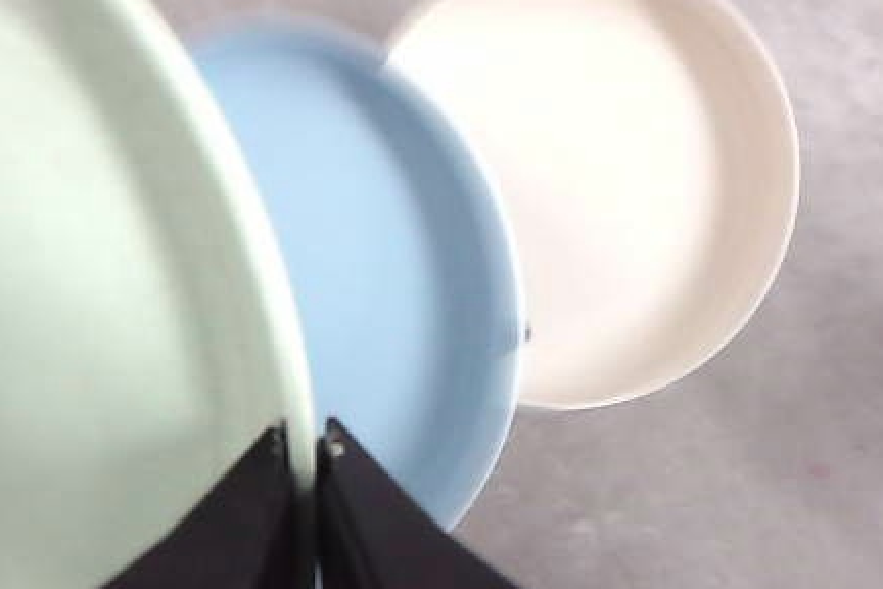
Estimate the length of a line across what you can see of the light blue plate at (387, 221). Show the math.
True size ≈ 16.7 cm
Edge pixels: (309, 25), (473, 496)
Size in the image = √((473 − 309)² + (496 − 25)²) = 499 px
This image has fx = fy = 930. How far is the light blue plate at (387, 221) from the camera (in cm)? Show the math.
Distance = focal length × true size ÷ size in the image = 930 × 16.7 ÷ 499 = 31.1 cm
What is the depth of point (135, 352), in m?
0.159
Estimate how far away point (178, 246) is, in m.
0.152
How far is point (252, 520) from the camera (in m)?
0.100
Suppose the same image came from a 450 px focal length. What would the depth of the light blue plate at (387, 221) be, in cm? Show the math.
Distance = focal length × true size ÷ size in the image = 450 × 16.7 ÷ 499 = 15.1 cm
